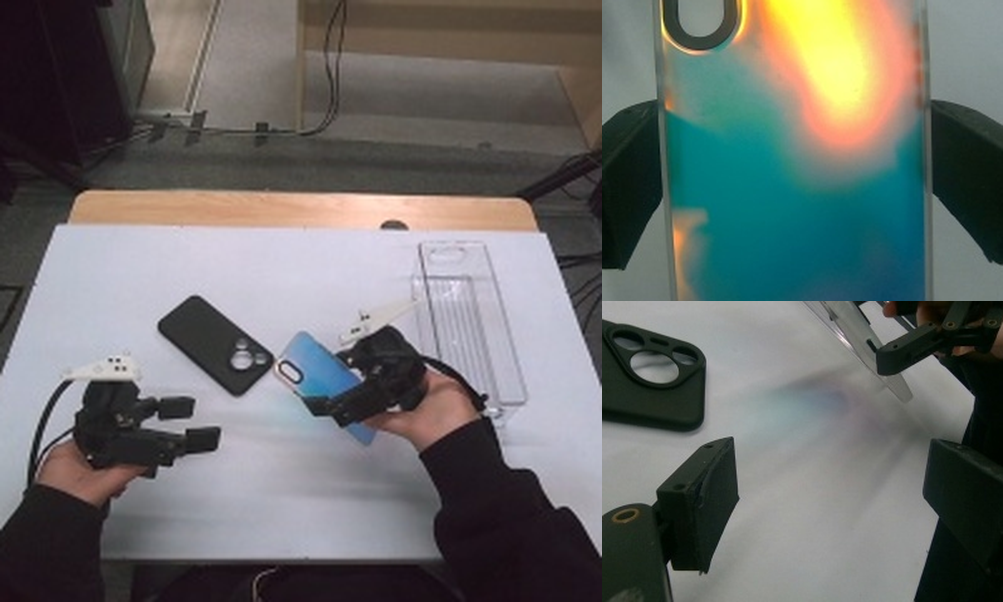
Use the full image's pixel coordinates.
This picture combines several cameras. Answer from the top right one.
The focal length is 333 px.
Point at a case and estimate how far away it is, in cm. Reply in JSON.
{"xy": [792, 173], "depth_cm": 8.1}
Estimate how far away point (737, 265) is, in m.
0.08
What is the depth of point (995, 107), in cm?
16.6
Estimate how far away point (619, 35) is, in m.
0.23
